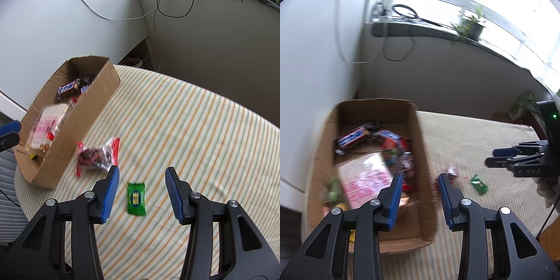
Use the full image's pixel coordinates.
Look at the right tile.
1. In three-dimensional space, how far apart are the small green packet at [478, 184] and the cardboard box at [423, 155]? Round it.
6 in.
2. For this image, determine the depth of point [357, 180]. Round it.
7 in.
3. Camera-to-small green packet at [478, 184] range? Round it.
10 in.
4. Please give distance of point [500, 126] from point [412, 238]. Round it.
17 in.
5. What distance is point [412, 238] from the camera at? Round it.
7 in.
